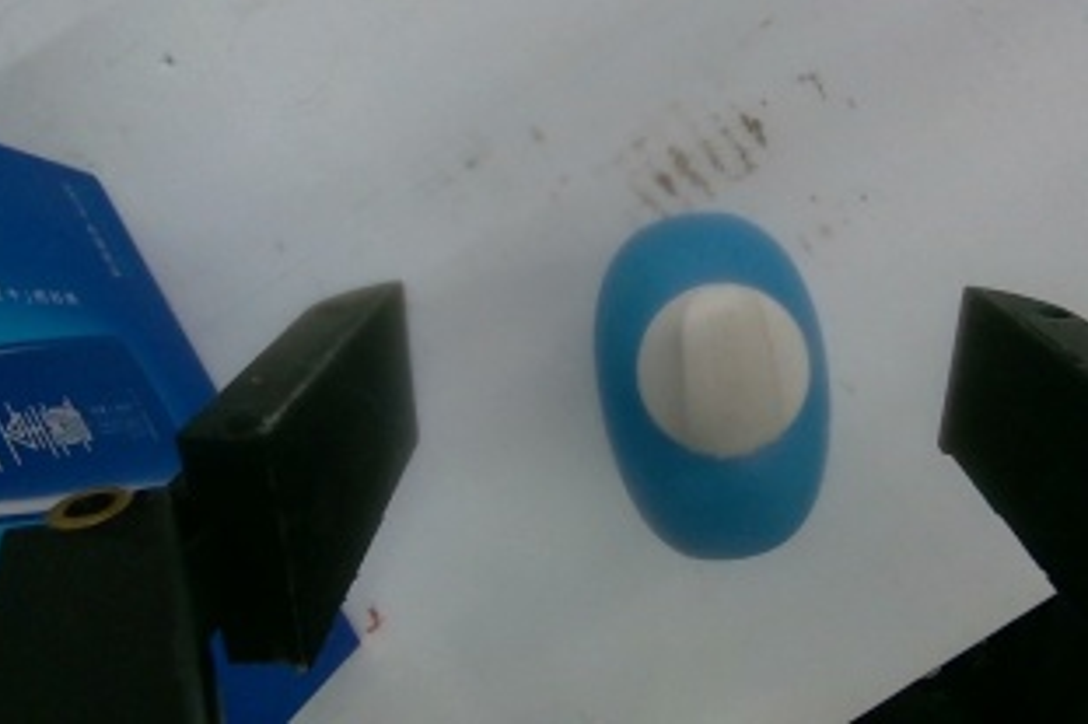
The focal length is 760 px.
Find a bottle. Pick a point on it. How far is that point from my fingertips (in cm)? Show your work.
Where the fingertips would meet: pixel (670, 355), depth ≈ 11.4 cm
Bottle: pixel (715, 386), depth ≈ 13.5 cm
Ahead = object depth − fingertip depth = 13.5 − 11.4 = 2.1 cm
Right of the fingertips ≈ 1.0 cm
Down from the fingertips ≈ 0.7 cm
Distance = √(ahead² + right² + down²) = √(2.1² + 1.0² + 0.7²) = 2.4 cm
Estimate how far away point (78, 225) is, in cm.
31.0
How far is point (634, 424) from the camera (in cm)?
16.2
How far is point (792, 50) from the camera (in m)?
0.333
